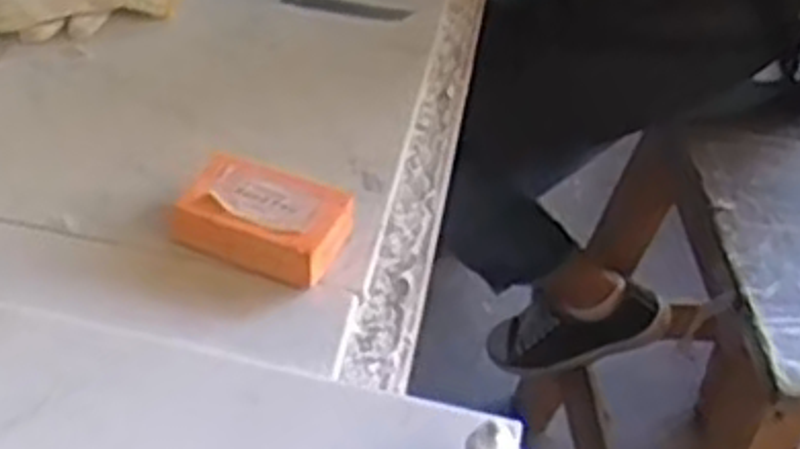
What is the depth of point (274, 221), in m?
0.676
